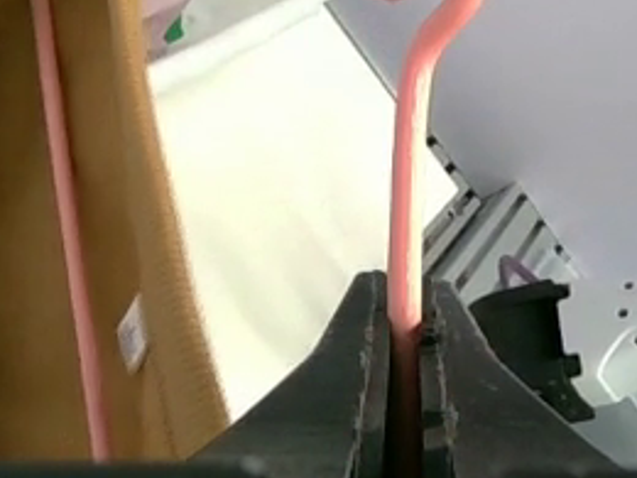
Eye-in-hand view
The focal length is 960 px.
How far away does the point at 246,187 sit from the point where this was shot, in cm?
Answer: 64.7 cm
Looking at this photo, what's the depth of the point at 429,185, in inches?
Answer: 31.7 in
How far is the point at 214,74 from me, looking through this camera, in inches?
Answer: 26.5 in
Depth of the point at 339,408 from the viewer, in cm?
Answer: 9.3 cm
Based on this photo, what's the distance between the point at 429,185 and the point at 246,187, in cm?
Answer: 21.2 cm
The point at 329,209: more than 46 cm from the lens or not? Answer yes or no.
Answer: Yes
